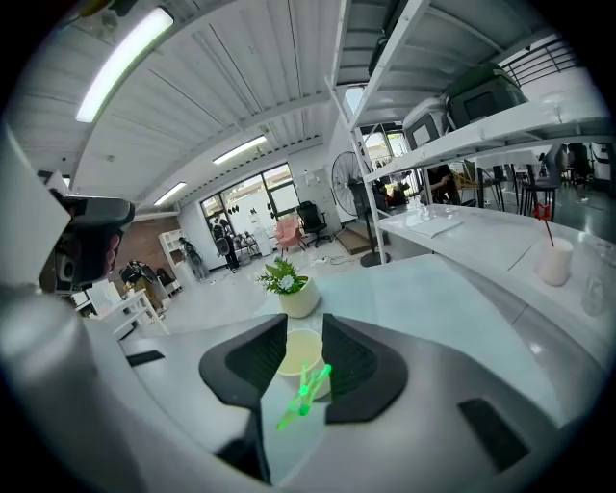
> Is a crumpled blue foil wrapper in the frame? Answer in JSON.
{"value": false}
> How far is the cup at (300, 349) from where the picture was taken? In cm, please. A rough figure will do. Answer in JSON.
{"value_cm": 20}
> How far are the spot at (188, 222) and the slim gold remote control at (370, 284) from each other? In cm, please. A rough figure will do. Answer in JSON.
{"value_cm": null}
